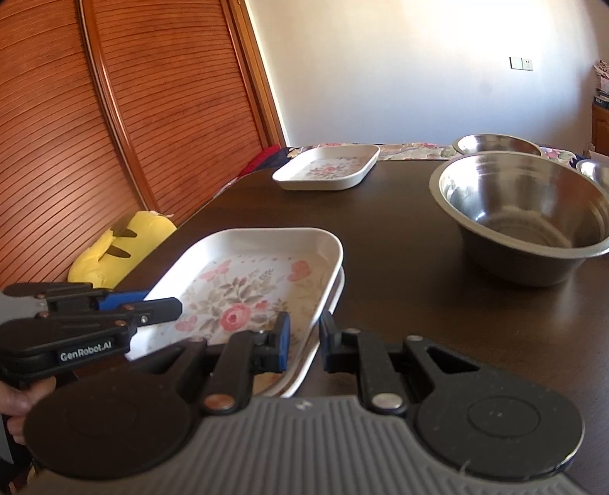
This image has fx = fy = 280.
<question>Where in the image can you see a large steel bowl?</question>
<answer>(527, 217)</answer>
